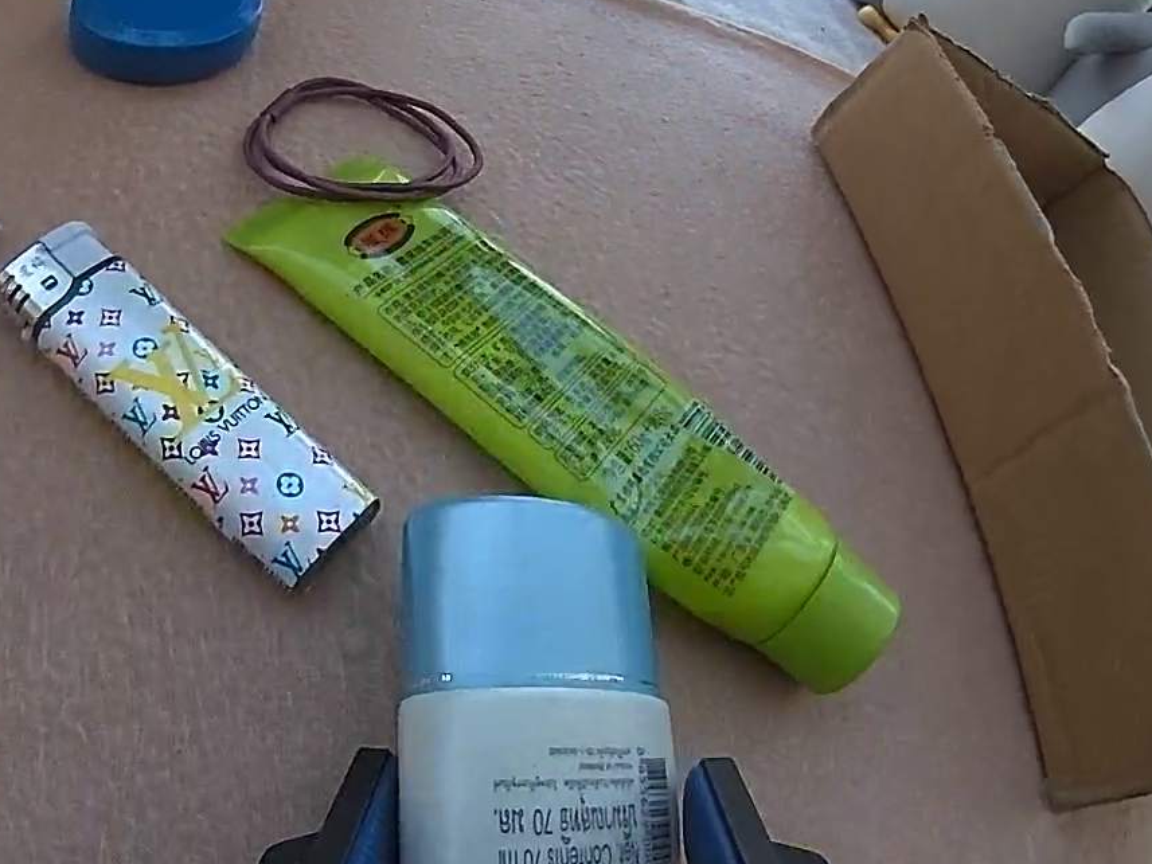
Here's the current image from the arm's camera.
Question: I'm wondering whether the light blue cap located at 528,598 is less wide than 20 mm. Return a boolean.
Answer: False

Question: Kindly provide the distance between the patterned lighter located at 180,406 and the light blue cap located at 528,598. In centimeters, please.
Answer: It's about 6.4 cm.

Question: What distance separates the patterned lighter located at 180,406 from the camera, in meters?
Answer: 0.122 m.

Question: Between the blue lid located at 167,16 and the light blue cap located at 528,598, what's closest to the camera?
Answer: The light blue cap is closer.

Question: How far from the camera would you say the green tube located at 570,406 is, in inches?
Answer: Around 6.1 in.

